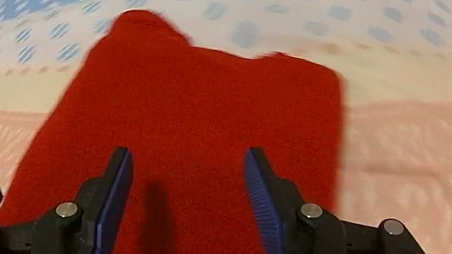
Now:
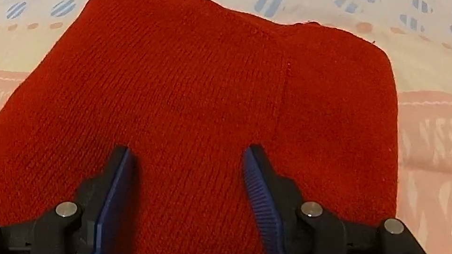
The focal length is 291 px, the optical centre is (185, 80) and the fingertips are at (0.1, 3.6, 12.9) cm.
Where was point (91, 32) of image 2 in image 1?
[93, 77]
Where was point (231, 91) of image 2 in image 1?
[206, 119]
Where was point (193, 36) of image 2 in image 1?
[175, 75]
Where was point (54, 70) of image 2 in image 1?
[67, 110]
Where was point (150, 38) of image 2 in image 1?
[141, 79]
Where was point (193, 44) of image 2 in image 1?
[175, 82]
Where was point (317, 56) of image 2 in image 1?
[275, 83]
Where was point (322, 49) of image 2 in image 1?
[280, 77]
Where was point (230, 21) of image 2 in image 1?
[203, 60]
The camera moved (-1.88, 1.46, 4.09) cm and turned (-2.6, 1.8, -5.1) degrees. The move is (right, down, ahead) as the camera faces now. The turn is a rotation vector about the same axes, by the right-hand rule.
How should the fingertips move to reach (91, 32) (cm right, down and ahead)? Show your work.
Match in image 1: (93, 77)
Lens distortion: too large to triangulate
Depth ≈ 17.1 cm
Right of the camera ≈ -5.8 cm
Down from the camera ≈ -2.9 cm
From the fingertips = (right, down, depth) - fingertips = (-5.8, -2.9, 17.1) - (0.1, 3.6, 12.9) = (-5.9, -6.5, 4.2) cm
Would the fingertips close on that exact spot? no
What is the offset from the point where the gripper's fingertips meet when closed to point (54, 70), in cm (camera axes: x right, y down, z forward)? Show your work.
Match in image 1: (67, 110)
Lens distortion: too large to triangulate
Depth ≈ 15.2 cm
Right of the camera ≈ -7.4 cm
Down from the camera ≈ -0.5 cm
From the fingertips = (right, down, depth) - fingertips = (-7.4, -0.5, 15.2) - (0.1, 3.6, 12.9) = (-7.5, -4.1, 2.3) cm
Would the fingertips close on that exact spot? no
